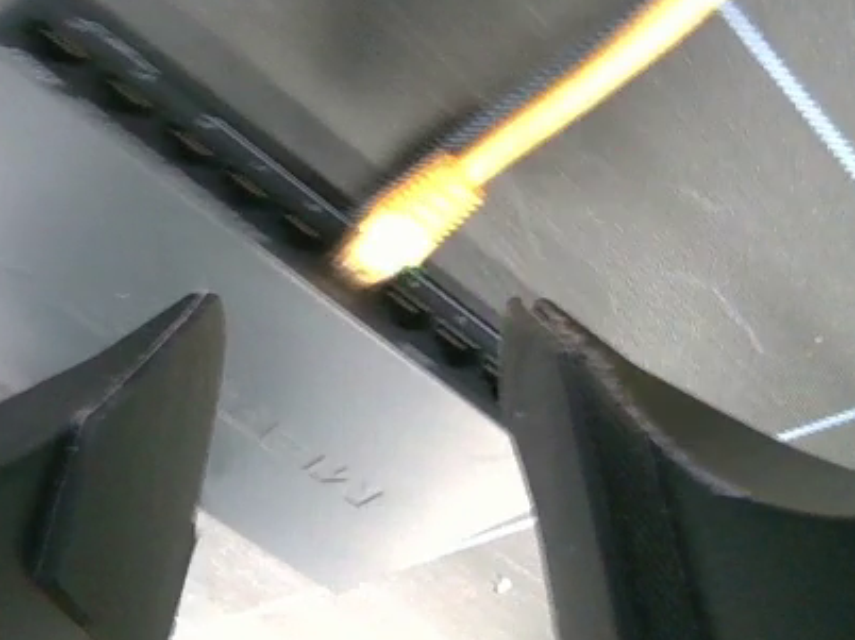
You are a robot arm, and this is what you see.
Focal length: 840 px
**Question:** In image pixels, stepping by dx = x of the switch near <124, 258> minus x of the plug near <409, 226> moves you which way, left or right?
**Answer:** Left.

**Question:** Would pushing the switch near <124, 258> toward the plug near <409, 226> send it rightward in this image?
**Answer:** Yes.

